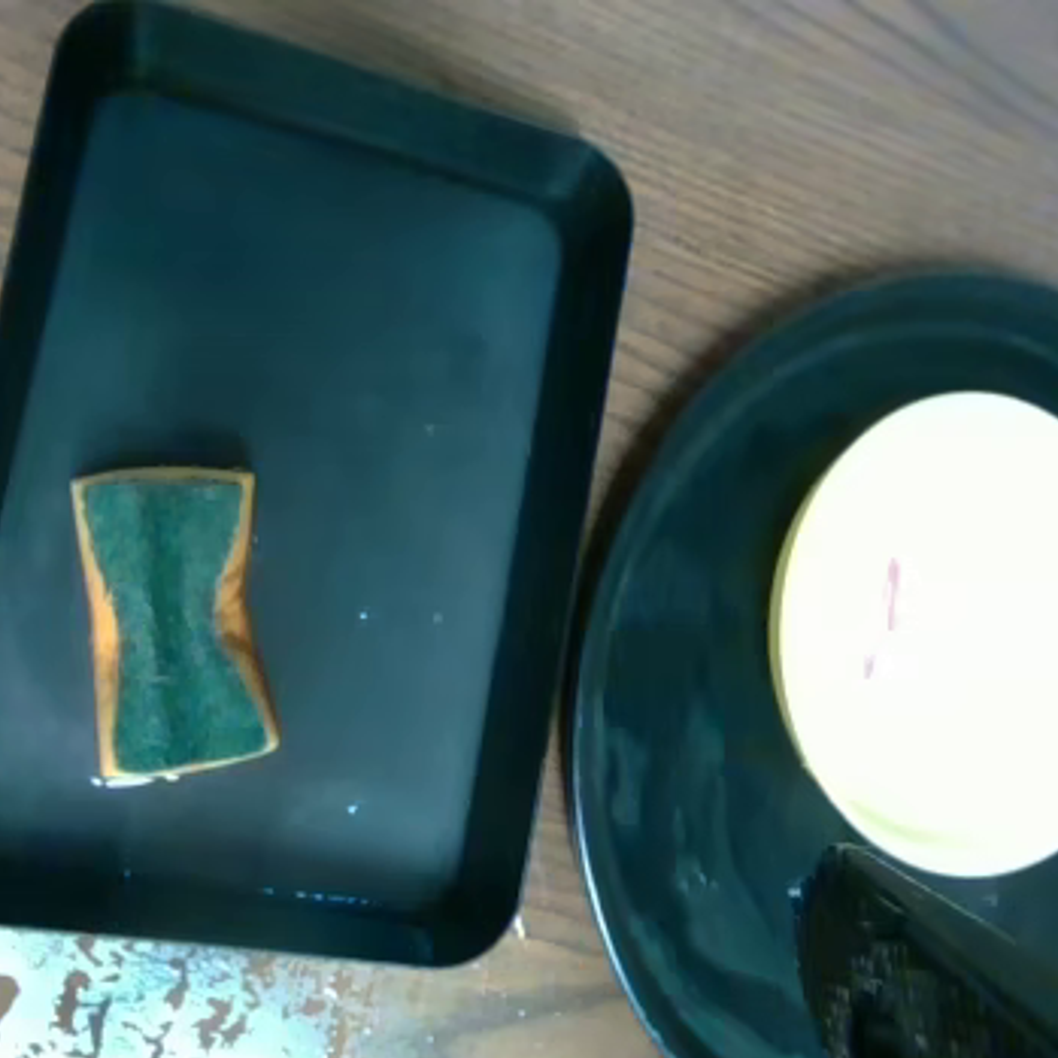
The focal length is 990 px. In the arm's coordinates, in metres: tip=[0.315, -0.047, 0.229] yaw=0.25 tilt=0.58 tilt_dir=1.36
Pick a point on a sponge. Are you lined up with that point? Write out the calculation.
Sponge: at (186, 723)
Where the gripper would land: (192, 698)
Error right in the picture ≈ -0.002 m
Error up in the picture ≈ -0.008 m
Picture right, in the arm's axes = (cos(yaw), sin(yaw)) = (cos(0.25), sin(0.25)) = (0.969, 0.247)
Picture up, in the arm's axes = (-sin(yaw), cos(yaw)) = (-0.247, 0.969)
Move = error right × picture right + error up × picture up = -0.002 × (0.969, 0.247) + (-0.008) × (-0.247, 0.969) = (0.000, -0.008) m
Target = tip + move = (0.315, -0.047) + (0.000, -0.008) = (0.315, -0.055) m
Distance to move = √(0.000² + (-0.008)²) = 0.008 m
Lined up (within 0.02 m)? 0.008 < 0.02, so yes
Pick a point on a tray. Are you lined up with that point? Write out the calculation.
Tray: at (319, 256)
Where the gripper would land: (192, 698)
Error right in the picture ≈ 0.041 m
Error up in the picture ≈ 0.148 m
Picture right, in the arm's axes = (cos(yaw), sin(yaw)) = (cos(0.25), sin(0.25)) = (0.969, 0.247)
Picture up, in the arm's axes = (-sin(yaw), cos(yaw)) = (-0.247, 0.969)
Move = error right × picture right + error up × picture up = 0.041 × (0.969, 0.247) + 0.148 × (-0.247, 0.969) = (0.003, 0.154) m
Target = tip + move = (0.315, -0.047) + (0.003, 0.154) = (0.318, 0.107) m
Distance to move = √(0.003² + 0.154²) = 0.154 m
Lined up (within 0.02 m)? 0.154 ≥ 0.02, so no
